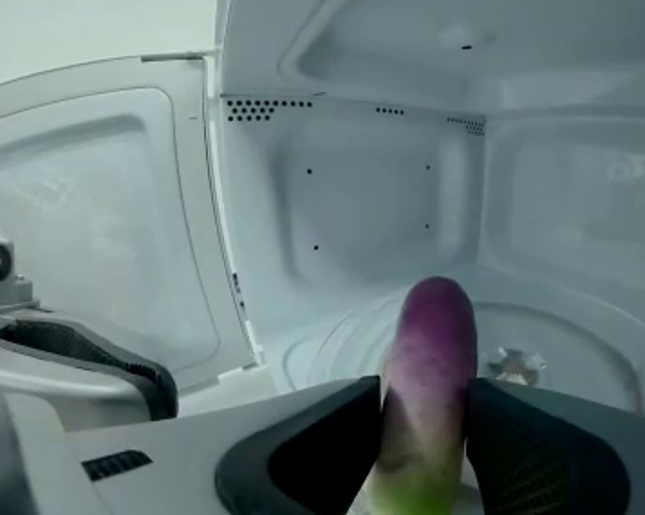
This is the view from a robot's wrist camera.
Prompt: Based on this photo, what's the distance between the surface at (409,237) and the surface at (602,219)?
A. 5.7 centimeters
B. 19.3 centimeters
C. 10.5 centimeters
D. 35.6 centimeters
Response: B

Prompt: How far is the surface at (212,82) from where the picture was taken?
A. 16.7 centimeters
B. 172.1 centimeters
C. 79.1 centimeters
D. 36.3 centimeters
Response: A

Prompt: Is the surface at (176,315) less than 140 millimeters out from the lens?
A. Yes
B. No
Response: B

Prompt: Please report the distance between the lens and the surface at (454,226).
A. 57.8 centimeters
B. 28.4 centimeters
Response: B

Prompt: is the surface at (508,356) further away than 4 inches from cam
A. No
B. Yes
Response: B

